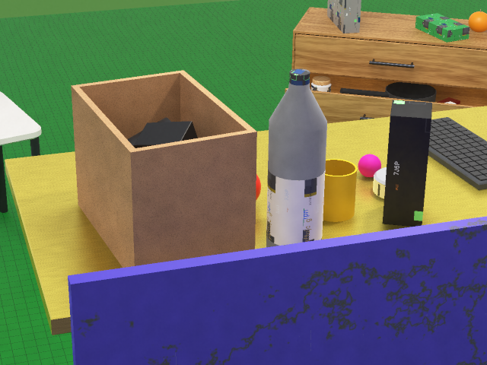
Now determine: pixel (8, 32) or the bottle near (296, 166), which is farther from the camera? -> pixel (8, 32)
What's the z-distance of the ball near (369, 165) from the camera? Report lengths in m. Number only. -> 2.0
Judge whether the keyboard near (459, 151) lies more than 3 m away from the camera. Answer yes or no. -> No
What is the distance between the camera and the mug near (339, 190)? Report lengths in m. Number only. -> 1.8
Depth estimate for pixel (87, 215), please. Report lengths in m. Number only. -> 1.9
